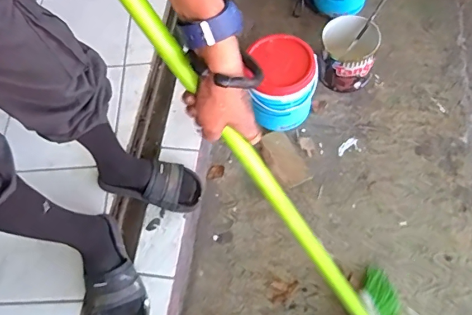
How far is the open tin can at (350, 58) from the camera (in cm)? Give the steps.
Opposite edges: (350, 15), (350, 92)
True span ≈ 21.5 cm
Span in pixels = 92 − 15 = 77 px
Focal length ≈ 440 px
Depth = focal length × true span / span in pixels = 440 × 21.5 / 77 = 122.9 cm
